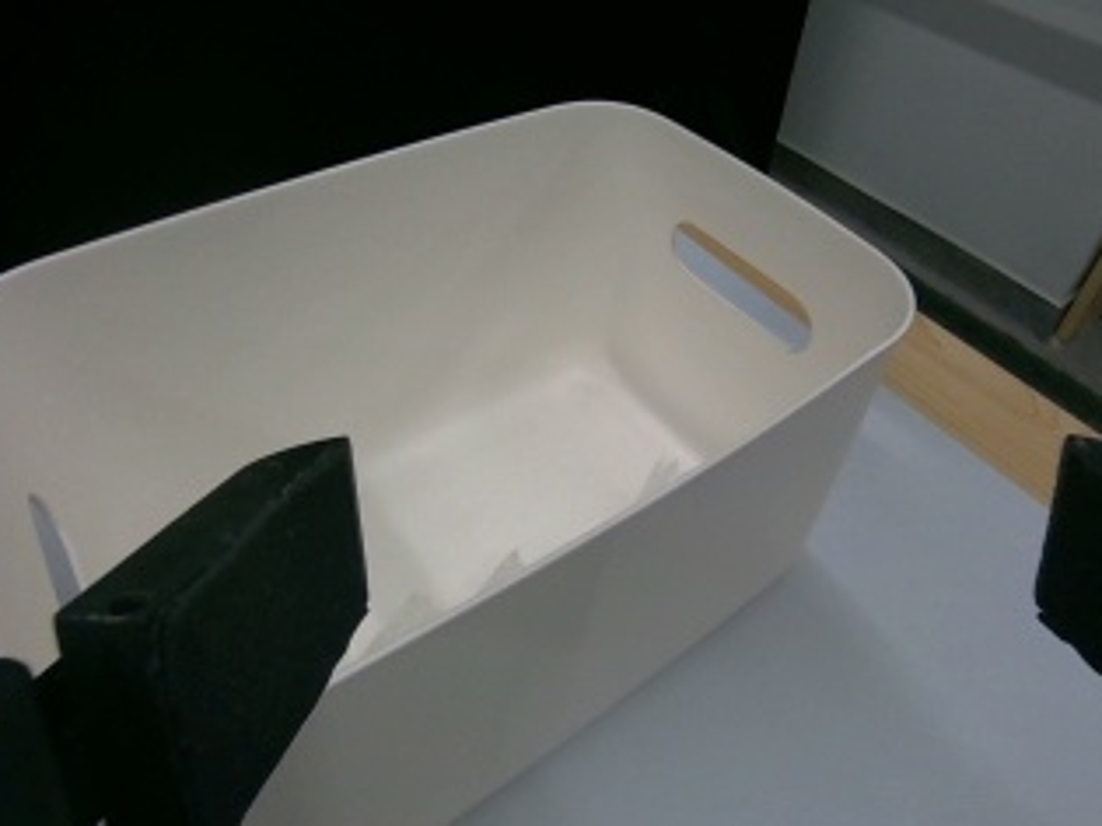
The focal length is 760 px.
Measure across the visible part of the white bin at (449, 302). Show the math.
Actual size ≈ 22.1 cm
Edges: (357, 162), (536, 758)
Size in the image = √((536 − 357)² + (758 − 162)²) = 622 px
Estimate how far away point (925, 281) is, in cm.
150.0
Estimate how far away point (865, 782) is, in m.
0.280
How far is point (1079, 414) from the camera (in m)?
1.329
